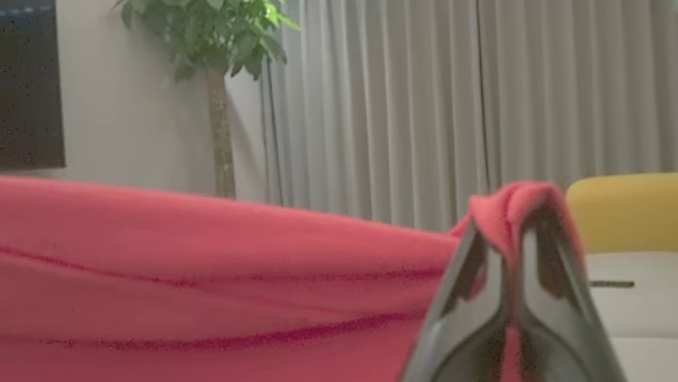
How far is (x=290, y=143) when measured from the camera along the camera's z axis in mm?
4255

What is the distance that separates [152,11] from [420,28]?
1472mm

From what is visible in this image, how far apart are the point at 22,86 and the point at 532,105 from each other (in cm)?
245.8

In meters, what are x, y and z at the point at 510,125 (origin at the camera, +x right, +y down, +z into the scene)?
(1.019, -0.398, 3.545)

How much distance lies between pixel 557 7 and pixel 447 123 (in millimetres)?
970

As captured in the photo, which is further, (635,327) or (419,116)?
(419,116)

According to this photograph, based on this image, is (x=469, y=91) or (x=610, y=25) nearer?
(x=610, y=25)

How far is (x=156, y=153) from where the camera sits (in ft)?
11.429

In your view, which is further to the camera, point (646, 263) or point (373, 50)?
point (373, 50)

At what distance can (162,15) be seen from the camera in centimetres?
336.3

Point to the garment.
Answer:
(31, 322)

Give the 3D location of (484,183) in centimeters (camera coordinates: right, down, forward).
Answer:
(85.0, -4.5, 354.8)

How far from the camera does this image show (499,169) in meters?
3.570

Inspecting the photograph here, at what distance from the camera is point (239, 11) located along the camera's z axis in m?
3.375

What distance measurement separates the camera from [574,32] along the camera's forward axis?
3332 mm

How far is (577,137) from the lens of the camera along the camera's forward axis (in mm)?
3364

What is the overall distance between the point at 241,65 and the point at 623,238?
2.152 m

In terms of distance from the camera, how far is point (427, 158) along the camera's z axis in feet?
12.471
